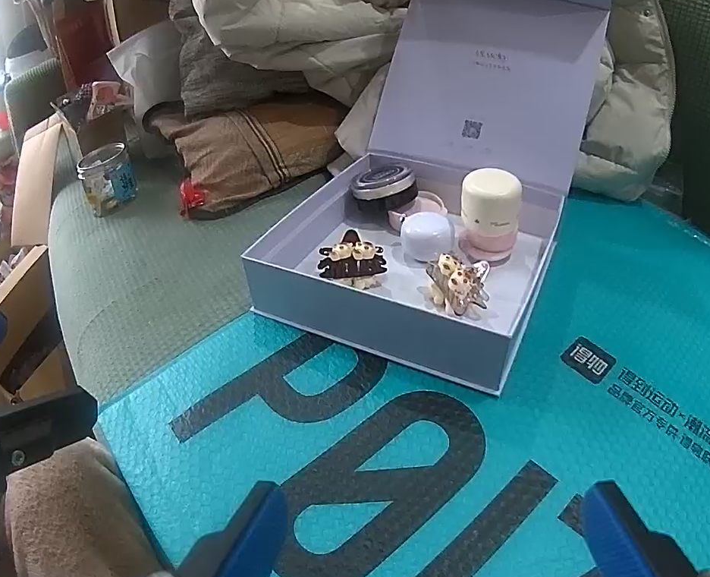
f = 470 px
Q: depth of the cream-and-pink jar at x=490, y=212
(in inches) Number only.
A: 14.9
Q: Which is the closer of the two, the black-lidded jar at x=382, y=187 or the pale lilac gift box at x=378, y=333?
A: pale lilac gift box
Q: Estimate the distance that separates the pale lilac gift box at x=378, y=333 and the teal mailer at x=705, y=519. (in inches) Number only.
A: 10.5
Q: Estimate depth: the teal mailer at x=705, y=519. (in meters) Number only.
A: 0.214
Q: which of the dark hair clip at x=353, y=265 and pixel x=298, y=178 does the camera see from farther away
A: pixel x=298, y=178
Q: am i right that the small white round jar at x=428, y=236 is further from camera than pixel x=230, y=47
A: no
